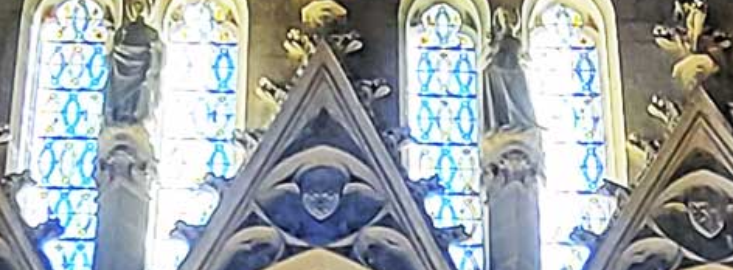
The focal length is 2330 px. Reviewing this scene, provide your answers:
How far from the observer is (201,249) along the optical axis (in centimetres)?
1689

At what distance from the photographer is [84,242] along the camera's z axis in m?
17.6

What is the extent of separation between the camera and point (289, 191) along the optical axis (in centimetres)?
1732

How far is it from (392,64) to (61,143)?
2.72 metres

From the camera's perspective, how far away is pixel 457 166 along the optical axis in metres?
18.2

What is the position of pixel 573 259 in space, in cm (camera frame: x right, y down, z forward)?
(157, 94, 1763)

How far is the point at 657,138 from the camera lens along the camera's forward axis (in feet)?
60.0

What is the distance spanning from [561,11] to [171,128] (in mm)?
3510

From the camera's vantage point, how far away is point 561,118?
18653 mm

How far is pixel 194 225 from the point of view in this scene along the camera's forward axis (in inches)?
685

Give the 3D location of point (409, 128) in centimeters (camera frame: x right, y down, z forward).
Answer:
(33, -5, 1830)

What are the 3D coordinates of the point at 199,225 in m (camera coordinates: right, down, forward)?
(-1.25, 0.68, 17.39)

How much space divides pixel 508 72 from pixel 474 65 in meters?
1.13

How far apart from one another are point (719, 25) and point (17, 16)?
574cm

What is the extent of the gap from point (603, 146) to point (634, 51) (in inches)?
36.8

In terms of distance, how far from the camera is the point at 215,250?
55.5 feet

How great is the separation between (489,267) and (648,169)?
1456mm

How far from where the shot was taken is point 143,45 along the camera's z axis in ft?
58.8
